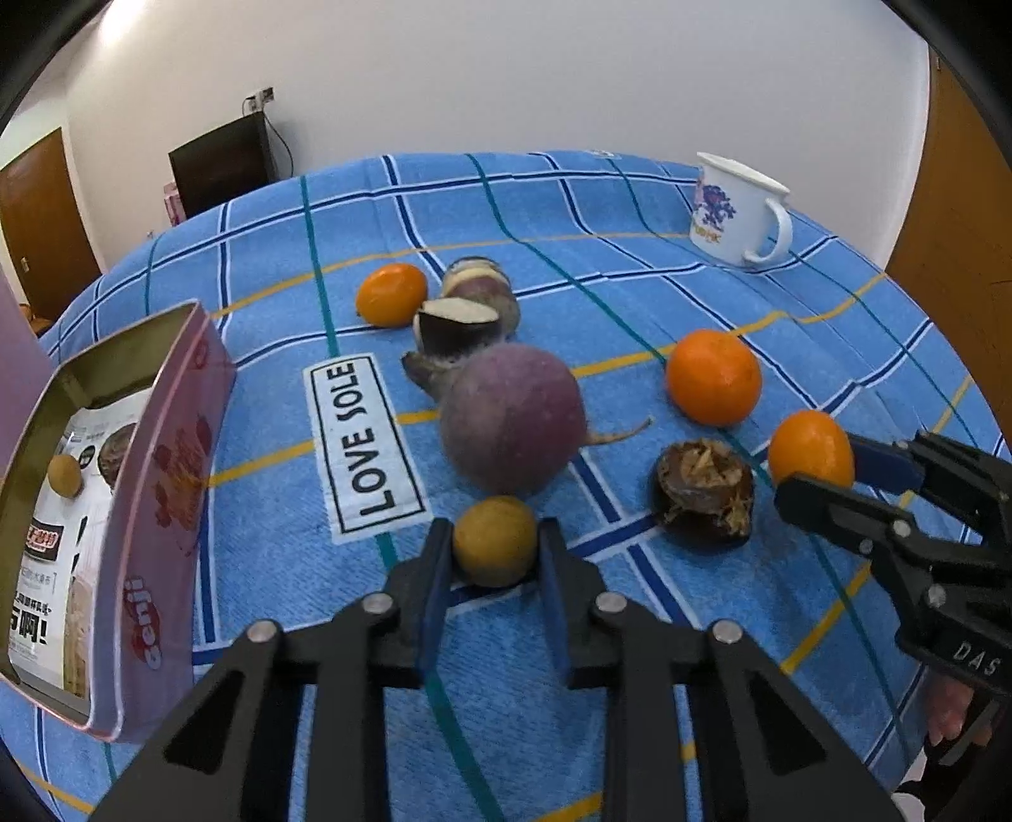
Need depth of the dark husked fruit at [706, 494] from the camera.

Roughly 11.2 centimeters.

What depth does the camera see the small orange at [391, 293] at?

Approximately 19.0 centimeters.

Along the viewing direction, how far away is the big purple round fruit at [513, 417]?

10.8 centimeters or so.

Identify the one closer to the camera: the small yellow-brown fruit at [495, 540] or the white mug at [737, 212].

The small yellow-brown fruit is closer to the camera.

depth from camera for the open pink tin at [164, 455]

The open pink tin at [164, 455] sits about 10.8 centimeters away.

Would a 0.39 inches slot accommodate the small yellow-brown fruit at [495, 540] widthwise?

No.

